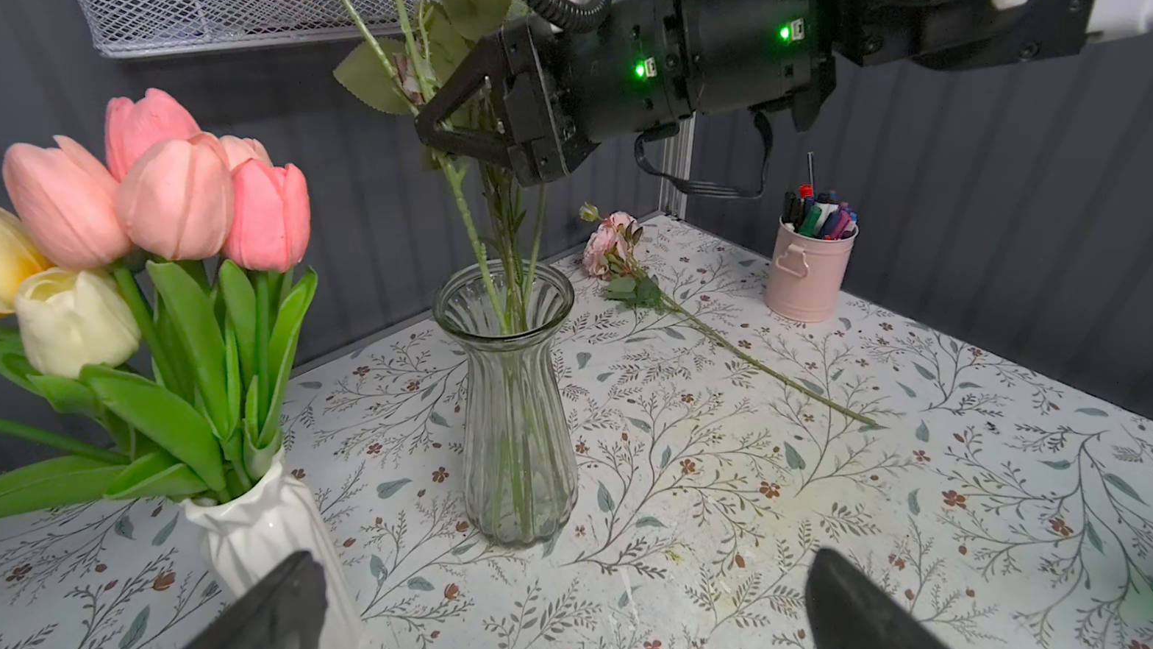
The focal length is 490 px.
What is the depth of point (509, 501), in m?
0.371
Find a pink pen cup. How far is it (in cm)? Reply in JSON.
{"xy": [807, 261], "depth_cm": 62.6}
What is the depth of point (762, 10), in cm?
18.6
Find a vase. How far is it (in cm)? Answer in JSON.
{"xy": [518, 451], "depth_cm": 35.8}
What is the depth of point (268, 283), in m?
0.232
